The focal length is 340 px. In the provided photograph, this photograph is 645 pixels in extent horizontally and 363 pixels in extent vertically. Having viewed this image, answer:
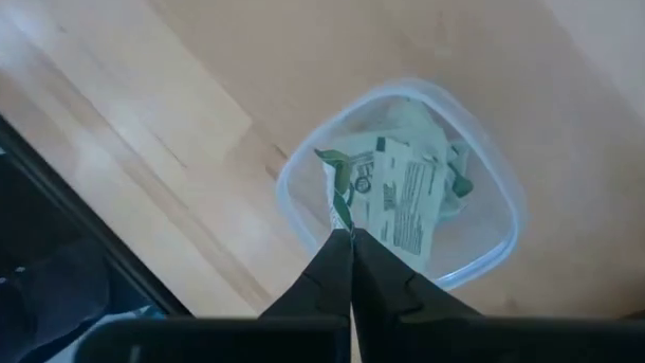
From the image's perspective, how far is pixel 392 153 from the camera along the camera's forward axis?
14.7cm

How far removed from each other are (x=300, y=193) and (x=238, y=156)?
0.047 metres

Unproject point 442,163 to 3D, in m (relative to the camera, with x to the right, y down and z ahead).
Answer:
(0.051, -0.008, 0.148)

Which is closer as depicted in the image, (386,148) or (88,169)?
(386,148)

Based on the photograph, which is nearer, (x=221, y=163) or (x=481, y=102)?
(x=481, y=102)

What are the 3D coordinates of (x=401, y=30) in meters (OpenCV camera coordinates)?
(0.036, -0.069, 0.156)

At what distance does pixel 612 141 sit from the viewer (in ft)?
0.473

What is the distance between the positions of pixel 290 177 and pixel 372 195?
0.077 meters

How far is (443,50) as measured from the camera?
0.153 metres

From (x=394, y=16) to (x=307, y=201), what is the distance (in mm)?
112

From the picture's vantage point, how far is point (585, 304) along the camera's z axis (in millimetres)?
174

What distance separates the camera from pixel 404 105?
0.537ft

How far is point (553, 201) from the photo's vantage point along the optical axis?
0.529 ft

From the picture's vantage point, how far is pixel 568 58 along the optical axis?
0.139 metres

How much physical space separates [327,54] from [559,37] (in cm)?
9.9

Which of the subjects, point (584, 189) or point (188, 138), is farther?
point (188, 138)

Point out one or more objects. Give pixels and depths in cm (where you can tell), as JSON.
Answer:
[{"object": "clear plastic bin", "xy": [402, 183]}, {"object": "pale green foil packet", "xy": [385, 200], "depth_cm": 14.5}]

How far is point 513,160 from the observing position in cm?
16.1
